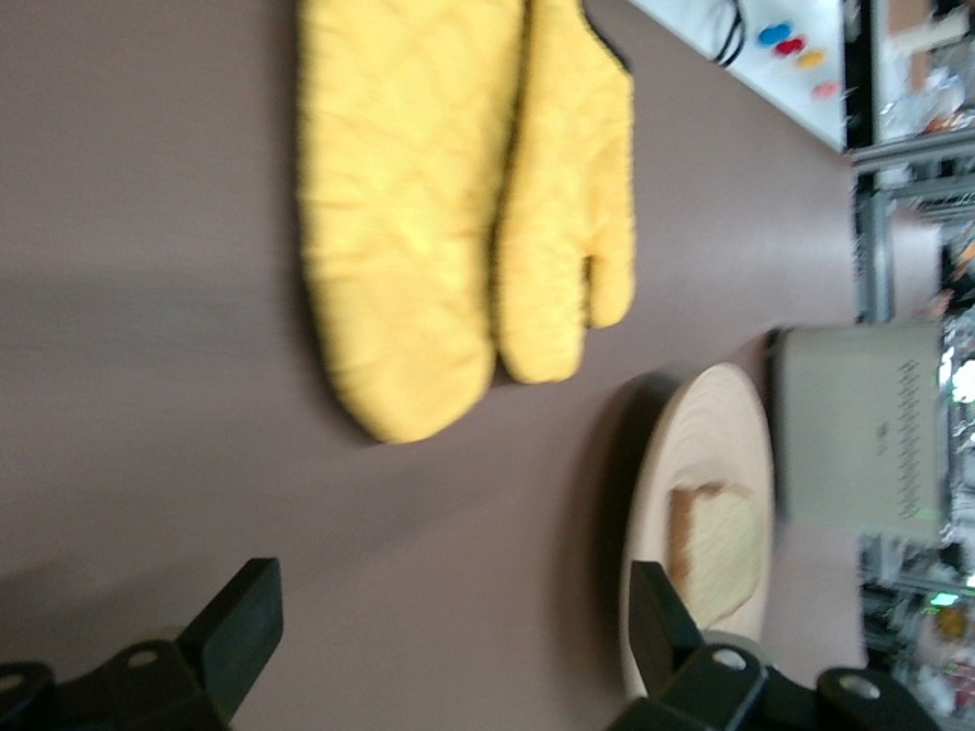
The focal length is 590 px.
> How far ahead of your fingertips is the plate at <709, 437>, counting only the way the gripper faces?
Approximately 320 millimetres
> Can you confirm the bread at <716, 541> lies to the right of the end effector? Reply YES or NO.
YES
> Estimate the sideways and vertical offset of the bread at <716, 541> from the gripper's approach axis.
Right by 197 millimetres and down by 107 millimetres
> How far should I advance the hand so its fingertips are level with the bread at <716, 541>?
Approximately 317 millimetres
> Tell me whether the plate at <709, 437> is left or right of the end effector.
Right
